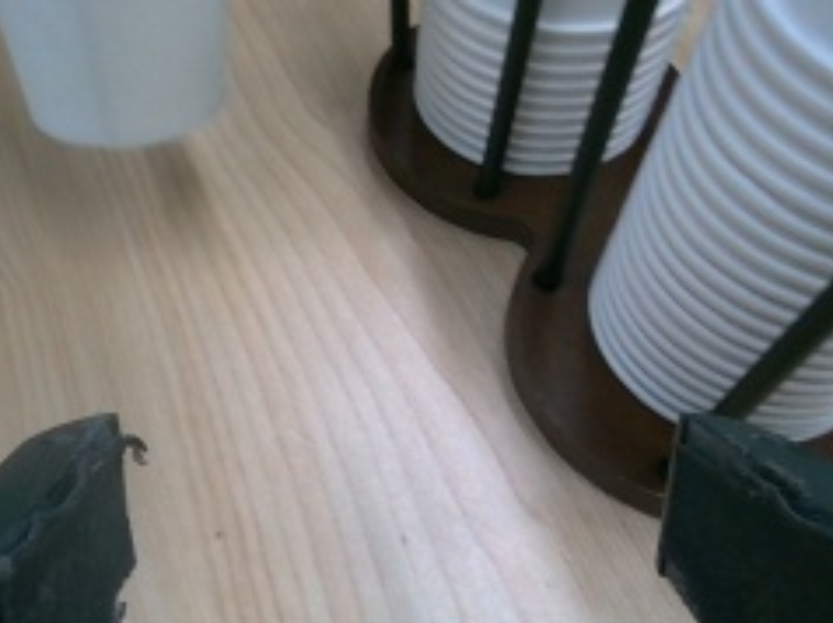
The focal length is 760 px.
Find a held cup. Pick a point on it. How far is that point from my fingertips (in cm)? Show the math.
Where the fingertips would meet: at (394, 464), depth ≈ 11.2 cm
Held cup: at (110, 61), depth ≈ 18.4 cm
Ahead = object depth − fingertip depth = 18.4 − 11.2 = 7.2 cm
Right of the fingertips ≈ -6.3 cm
Down from the fingertips ≈ -9.4 cm
Total distance = √(ahead² + right² + down²) = √(7.2² + (-6.3)² + (-9.4)²) = 13.4 cm
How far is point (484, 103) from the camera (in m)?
0.22
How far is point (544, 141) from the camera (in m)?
0.22
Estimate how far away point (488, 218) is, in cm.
23.3
